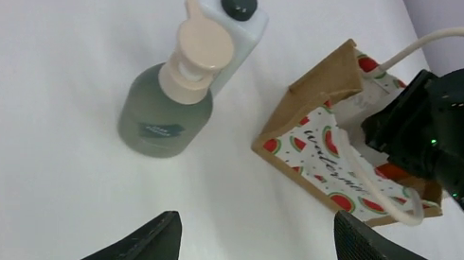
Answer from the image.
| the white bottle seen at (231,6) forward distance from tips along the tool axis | 27.1 cm |
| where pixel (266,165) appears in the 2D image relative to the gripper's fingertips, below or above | above |
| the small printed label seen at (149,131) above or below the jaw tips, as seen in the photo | above |
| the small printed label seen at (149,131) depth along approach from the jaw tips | 20.2 cm |
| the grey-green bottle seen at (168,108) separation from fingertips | 22.8 cm |
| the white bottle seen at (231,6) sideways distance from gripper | 2.4 cm left |
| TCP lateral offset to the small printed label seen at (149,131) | 11.2 cm left |
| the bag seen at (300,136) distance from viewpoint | 49.2 cm |
